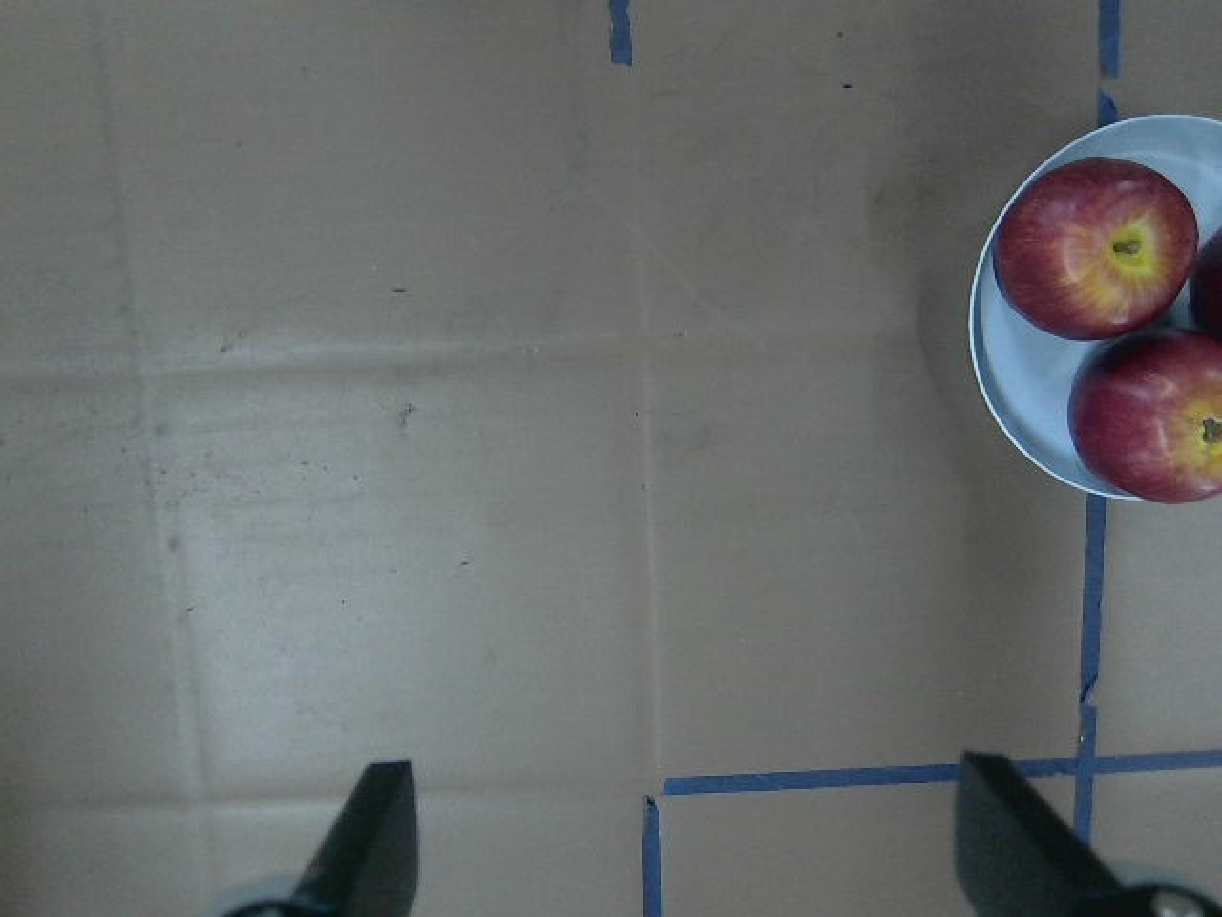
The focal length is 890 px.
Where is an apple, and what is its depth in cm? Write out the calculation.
Position in the image: (1096, 239)
Endpoints: (1031, 182), (1161, 312)
Apparent size = sqrt((1161 - 1031)^2 + (312 - 182)^2) = 184 px
True size: about 7.8 cm
Distance = focal length * true size / apparent size = 890 * 7.8 / 184 = 37.7 cm
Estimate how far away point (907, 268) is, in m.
0.439
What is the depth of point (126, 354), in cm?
44.1
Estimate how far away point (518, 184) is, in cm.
43.1
